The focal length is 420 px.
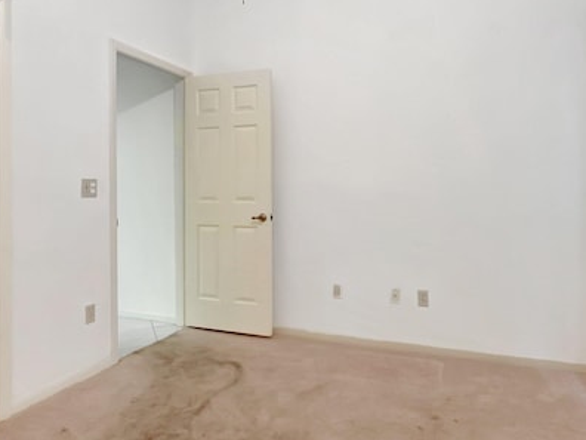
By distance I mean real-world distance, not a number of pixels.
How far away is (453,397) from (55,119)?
2.74m

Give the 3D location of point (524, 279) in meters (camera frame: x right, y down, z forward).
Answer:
(1.56, 0.39, 2.81)

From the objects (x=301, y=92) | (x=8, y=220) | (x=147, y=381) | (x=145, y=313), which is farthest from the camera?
(x=145, y=313)

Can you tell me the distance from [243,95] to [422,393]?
7.98 feet

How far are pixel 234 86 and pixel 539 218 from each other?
95.6 inches

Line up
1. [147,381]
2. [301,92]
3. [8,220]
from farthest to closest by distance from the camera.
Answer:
1. [301,92]
2. [147,381]
3. [8,220]

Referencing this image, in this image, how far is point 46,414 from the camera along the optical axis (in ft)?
7.62

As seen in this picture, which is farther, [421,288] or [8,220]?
[421,288]

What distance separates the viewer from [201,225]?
11.7 feet

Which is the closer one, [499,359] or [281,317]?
[499,359]

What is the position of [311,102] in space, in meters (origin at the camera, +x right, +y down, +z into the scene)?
(0.15, -0.93, 3.28)

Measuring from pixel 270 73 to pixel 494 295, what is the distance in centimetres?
229

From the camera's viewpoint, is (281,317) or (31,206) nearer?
(31,206)

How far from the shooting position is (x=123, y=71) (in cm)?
383

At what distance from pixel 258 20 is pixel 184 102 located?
92 centimetres

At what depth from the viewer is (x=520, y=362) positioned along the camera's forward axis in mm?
2836

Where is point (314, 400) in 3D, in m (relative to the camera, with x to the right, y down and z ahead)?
(0.12, 0.99, 2.42)

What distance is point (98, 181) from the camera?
275 centimetres

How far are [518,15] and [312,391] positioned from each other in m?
2.74

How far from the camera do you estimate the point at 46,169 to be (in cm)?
241

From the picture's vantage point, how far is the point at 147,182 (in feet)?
12.7

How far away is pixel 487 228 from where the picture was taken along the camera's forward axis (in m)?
2.86

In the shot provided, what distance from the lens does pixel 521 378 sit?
2.63 meters
